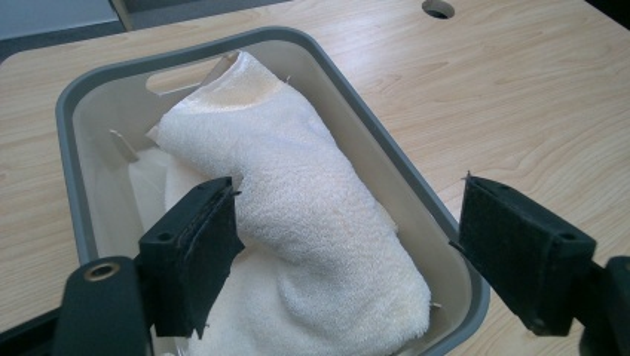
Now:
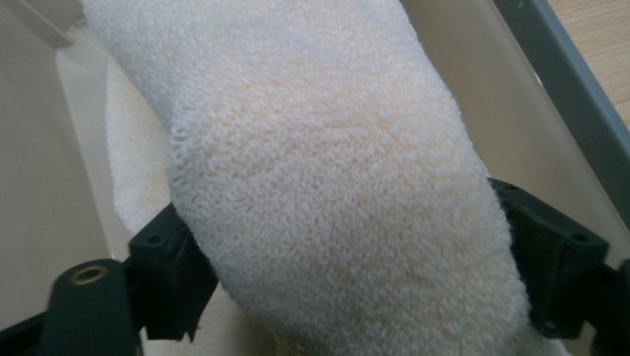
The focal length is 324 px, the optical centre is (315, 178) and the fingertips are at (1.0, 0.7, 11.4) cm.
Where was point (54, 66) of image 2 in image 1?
[127, 172]
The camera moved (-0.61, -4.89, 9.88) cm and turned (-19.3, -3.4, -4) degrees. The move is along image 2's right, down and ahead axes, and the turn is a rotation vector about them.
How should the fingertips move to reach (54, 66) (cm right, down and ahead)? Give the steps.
Same point in image 1: (127, 172)
Lens distortion: small
With the camera's turn undone = (127, 172) rotated by (19.3, 3.4, 4) degrees = (144, 46)
Shift in x = 144 - 54 = 90 px
Pixels from centre = 144 - 315 = -171 px
Depth = (focal length * move right - pixels from centre * move ahead) / shift = (324 * (-0.61) - (-171) * 9.88) / 90 = (-197.64 - (-1689.48)) / 90 = 1491.84 / 90 = 16.6 cm
Right of the camera: about -13.6 cm
Down from the camera: about -5.8 cm
From the fingertips = (right, down, depth) - fingertips = (-13.6, -5.8, 16.6) - (1.0, 0.7, 11.4) = (-14.6, -6.5, 5.2) cm
Would the fingertips close on that exact spot? no
